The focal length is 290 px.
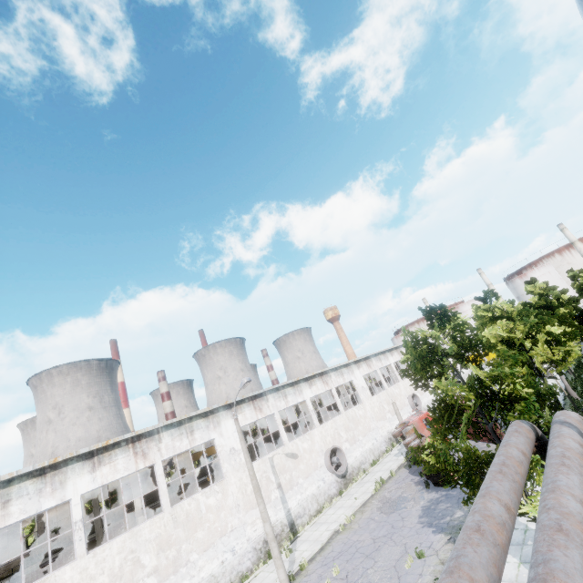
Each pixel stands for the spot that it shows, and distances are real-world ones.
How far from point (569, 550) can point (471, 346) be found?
6967mm

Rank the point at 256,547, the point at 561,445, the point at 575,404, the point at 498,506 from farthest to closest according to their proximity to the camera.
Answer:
the point at 575,404 → the point at 256,547 → the point at 561,445 → the point at 498,506

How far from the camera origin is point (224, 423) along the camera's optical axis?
2148 centimetres

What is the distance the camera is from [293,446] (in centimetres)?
2412

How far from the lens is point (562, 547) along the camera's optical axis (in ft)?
11.3

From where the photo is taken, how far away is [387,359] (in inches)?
1591

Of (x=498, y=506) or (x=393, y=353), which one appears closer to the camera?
(x=498, y=506)

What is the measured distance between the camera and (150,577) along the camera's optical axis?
14984 millimetres

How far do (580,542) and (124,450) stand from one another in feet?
65.1

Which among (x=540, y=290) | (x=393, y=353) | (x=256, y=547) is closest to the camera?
(x=256, y=547)

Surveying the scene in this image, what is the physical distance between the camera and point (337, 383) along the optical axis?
1239 inches

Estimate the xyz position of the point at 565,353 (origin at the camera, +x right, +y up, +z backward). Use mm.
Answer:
(16507, -3763, -17578)

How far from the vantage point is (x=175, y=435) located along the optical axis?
1902cm

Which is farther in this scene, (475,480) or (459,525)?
(459,525)

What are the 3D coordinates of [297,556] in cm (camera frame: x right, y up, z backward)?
(36, -1593, -1755)

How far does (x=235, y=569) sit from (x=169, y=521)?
16.6 feet

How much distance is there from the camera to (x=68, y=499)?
14680 millimetres

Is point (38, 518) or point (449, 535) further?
point (38, 518)

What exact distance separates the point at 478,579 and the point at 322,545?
18.2 metres

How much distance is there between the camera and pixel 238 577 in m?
17.3

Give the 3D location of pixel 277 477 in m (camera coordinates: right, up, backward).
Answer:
(-1.06, -14.00, -21.91)

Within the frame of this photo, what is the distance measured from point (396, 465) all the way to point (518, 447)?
22.4 metres

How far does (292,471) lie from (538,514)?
2205 cm
